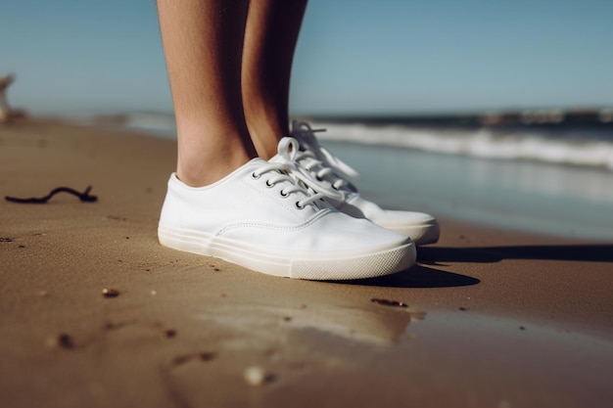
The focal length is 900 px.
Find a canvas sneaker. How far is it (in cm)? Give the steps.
Location: (279, 224)
Opposite edges: (165, 201), (414, 253)
Apparent size = √((414 - 165)² + (253 - 201)²) = 254 px
Physical size ≈ 24.4 cm
Distance = focal length × physical size / apparent size = 900 × 24.4 / 254 = 86.5 cm
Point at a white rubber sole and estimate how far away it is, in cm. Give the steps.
Location: (293, 264)
Opposite edges: (160, 241), (410, 266)
Apparent size = √((410 - 160)² + (266 - 241)²) = 251 px
Physical size ≈ 23.2 cm
Distance = focal length × physical size / apparent size = 900 × 23.2 / 251 = 83.2 cm
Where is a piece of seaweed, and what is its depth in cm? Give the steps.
Location: (53, 193)
Opposite edges: (5, 199), (97, 197)
Apparent size = √((97 - 5)² + (199 - 197)²) = 92 px
Physical size ≈ 12.4 cm
Distance = focal length × physical size / apparent size = 900 × 12.4 / 92 = 121.3 cm
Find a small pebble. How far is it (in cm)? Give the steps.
Location: (389, 302)
Opposite edges: (370, 300), (407, 305)
Apparent size = √((407 - 370)² + (305 - 300)²) = 37 px
Physical size ≈ 3.3 cm
Distance = focal length × physical size / apparent size = 900 × 3.3 / 37 = 80.3 cm
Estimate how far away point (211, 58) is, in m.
0.866
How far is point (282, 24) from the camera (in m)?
1.076
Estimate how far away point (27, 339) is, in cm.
65.3
